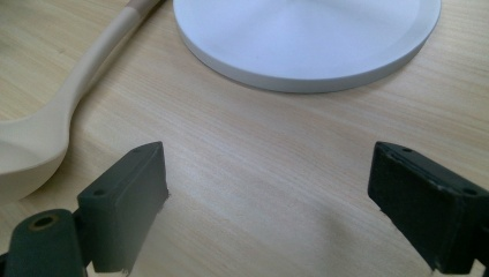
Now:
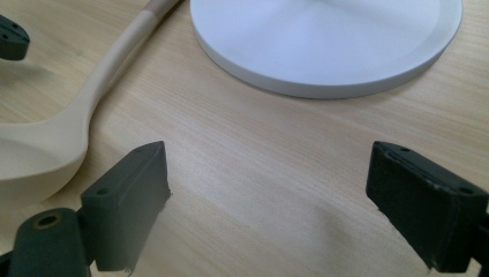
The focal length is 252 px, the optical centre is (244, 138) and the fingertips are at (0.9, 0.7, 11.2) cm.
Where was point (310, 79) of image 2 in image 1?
[291, 73]
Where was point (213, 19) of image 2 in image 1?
[197, 15]
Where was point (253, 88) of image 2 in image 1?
[235, 83]
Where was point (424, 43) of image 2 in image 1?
[405, 36]
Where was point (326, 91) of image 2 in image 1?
[307, 85]
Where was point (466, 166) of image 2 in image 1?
[443, 157]
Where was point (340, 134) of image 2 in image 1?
[321, 128]
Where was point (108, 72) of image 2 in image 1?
[90, 69]
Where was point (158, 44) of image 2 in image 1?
[141, 42]
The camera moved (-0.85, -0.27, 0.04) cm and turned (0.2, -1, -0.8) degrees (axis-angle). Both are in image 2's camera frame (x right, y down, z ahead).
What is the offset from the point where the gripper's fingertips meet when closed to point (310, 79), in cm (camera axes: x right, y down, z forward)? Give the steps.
Match in image 1: (291, 73)
Lens distortion: small
Corrected for the turn = (291, 73) rotated by (-0.2, 1, 0.8) degrees = (296, 74)
Shift in x = 296 − 310 = -14 px
Pixels from centre = 296 − 244 = 52 px
Depth = (focal length × move right − pixels from centre × move ahead) / shift = (252 × (-0.85) − 52 × 0.04) / (-14) = (-214.2 − 2.08) / (-14) = -216.28 / (-14) = 15.4 cm
Right of the camera = (x − centre x) × depth / focal length = (310 − 244) × 15.4 / 252 = 4.0 cm
Down from the camera = (y − centre y) × depth / focal length = (79 − 138) × 15.4 / 252 = -3.6 cm
From the fingertips = (right, down, depth) − fingertips = (4.0, -3.6, 15.4) − (0.9, 0.7, 11.2) = (3.1, -4.3, 4.2) cm
Between the fingers? no
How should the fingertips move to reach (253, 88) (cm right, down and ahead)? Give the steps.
Match in image 1: (235, 83)
Lens distortion: small
Corrected for the turn = (235, 83) rotated by (-0.2, 1, 0.8) degrees = (240, 84)
Shift in x = 240 − 253 = -13 px
Pixels from centre = 240 − 244 = -4 px
Depth = (focal length × move right − pixels from centre × move ahead) / shift = (252 × (-0.85) − (-4) × 0.04) / (-13) = (-214.2 − (-0.16)) / (-13) = -214.04 / (-13) = 16.5 cm
Right of the camera = (x − centre x) × depth / focal length = (253 − 244) × 16.5 / 252 = 0.6 cm
Down from the camera = (y − centre y) × depth / focal length = (88 − 138) × 16.5 / 252 = -3.3 cm
From the fingertips = (right, down, depth) − fingertips = (0.6, -3.3, 16.5) − (0.9, 0.7, 11.2) = (-0.3, -4.0, 5.3) cm
Between the fingers? no
